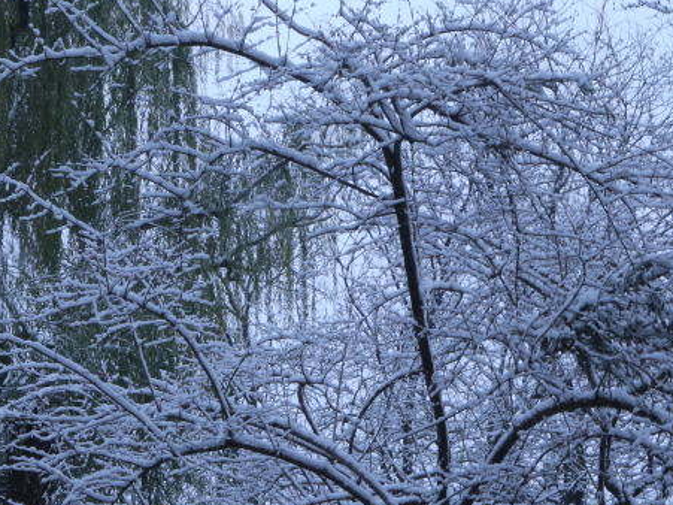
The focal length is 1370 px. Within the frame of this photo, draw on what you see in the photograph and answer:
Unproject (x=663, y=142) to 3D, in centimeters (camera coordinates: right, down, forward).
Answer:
(104, -35, 442)

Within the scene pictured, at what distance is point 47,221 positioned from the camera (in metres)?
8.53

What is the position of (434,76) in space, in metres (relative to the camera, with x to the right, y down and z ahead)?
(0.28, -0.49, 3.90)

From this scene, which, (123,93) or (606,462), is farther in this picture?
(123,93)

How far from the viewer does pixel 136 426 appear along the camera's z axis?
4458mm

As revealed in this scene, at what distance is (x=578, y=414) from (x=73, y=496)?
1629 millimetres

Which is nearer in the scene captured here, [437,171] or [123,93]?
[437,171]

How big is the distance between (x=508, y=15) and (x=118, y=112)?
4.53 m

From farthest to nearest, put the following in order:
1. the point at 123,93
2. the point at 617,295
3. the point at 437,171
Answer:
the point at 123,93, the point at 437,171, the point at 617,295

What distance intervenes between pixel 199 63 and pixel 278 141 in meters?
4.79

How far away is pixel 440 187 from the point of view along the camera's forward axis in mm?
4574

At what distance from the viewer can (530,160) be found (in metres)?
4.37

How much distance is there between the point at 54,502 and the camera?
292 inches

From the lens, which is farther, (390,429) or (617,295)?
(390,429)

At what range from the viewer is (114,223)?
4.68 meters

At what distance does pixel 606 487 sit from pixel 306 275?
3.50 m

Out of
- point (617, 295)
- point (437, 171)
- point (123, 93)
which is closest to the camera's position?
point (617, 295)

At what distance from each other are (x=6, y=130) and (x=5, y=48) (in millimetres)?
532

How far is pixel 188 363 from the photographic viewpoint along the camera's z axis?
6.30m

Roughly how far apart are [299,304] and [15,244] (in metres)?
1.82

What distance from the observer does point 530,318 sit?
3.76m

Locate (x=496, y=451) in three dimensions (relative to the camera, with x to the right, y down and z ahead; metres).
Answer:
(0.46, 0.58, 3.97)

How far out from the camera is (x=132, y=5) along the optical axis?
8.97 m
